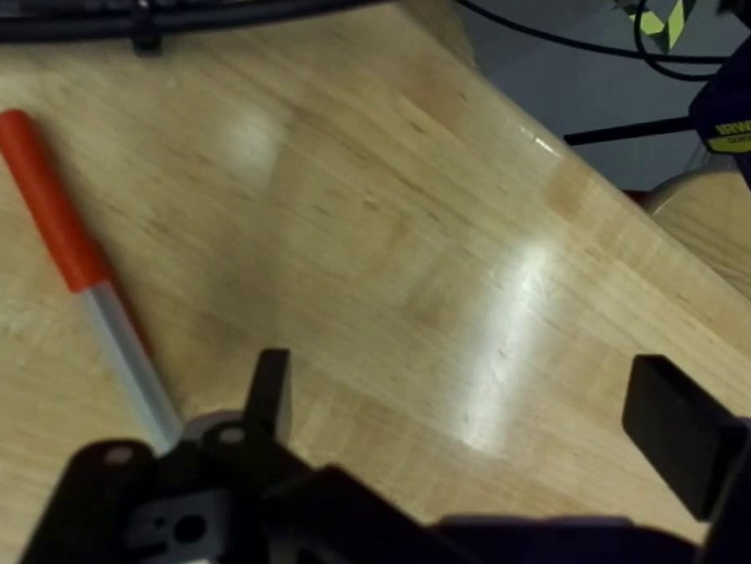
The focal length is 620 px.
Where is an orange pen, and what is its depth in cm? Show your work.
Pixel: (76, 251)
Edge pixels: (69, 289), (110, 267)
Apparent span = √((110 − 69)² + (289 − 267)²) = 47 px
Physical span ≈ 1.0 cm
Depth = focal length × physical span / apparent span = 620 × 1.0 / 47 = 13.2 cm
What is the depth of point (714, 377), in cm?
23.5
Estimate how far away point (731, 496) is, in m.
0.091
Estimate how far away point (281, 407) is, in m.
0.130
